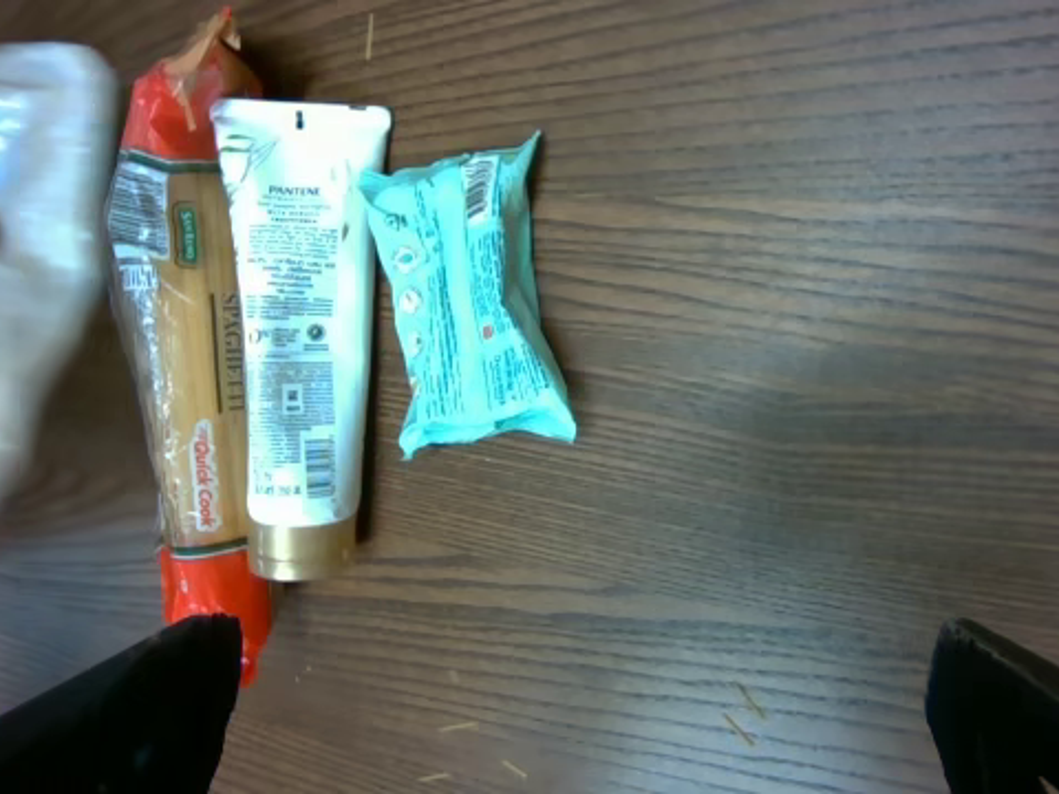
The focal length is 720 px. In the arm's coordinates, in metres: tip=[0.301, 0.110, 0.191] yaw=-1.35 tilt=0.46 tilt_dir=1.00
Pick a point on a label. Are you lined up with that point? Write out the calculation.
Label: pixel (199, 448)
Spot straight below the gripper: (750, 431)
Offset right in the image ≈ -0.238 m
Offset up in the image ≈ -0.014 m
Image right, in the arm's axes = (cos(yaw), sin(yaw)) = (cos(-1.35), sin(-1.35)) = (0.219, -0.976)
Image up, in the arm's axes = (-sin(yaw), cos(yaw)) = (0.976, 0.219)
Move = offset right × image right + offset up × image up = -0.238 × (0.219, -0.976) + (-0.014) × (0.976, 0.219) = (-0.066, 0.229) m
Goal = tip + move = (0.301, 0.110) + (-0.066, 0.229) = (0.235, 0.339) m
Length of the move = √((-0.066)² + 0.229²) = 0.238 m
Lined up (within 0.02 m)? 0.238 ≥ 0.02, so no
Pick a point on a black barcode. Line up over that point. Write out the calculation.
Black barcode: pixel (316, 444)
Spot straight below the gripper: (750, 431)
Offset right in the image ≈ -0.183 m
Offset up in the image ≈ -0.011 m
Image right, in the arm's axes = (cos(yaw), sin(yaw)) = (cos(-1.35), sin(-1.35)) = (0.219, -0.976)
Image up, in the arm's axes = (-sin(yaw), cos(yaw)) = (0.976, 0.219)
Move = offset right × image right + offset up × image up = -0.183 × (0.219, -0.976) + (-0.011) × (0.976, 0.219) = (-0.051, 0.176) m
Goal = tip + move = (0.301, 0.110) + (-0.051, 0.176) = (0.250, 0.286) m
Length of the move = √((-0.051)² + 0.176²) = 0.183 m
Already lined up (within 0.02 m)? 0.183 ≥ 0.02, so no
